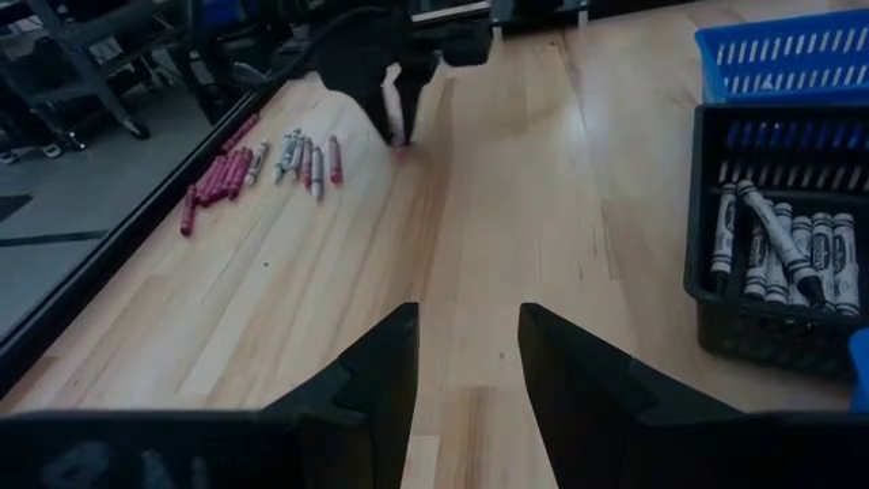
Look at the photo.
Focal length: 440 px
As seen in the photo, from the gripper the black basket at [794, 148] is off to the right.
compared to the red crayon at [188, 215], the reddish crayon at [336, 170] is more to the right in this shot.
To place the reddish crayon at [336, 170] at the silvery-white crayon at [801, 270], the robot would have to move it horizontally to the right in the image.
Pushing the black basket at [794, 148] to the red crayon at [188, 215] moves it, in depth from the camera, farther
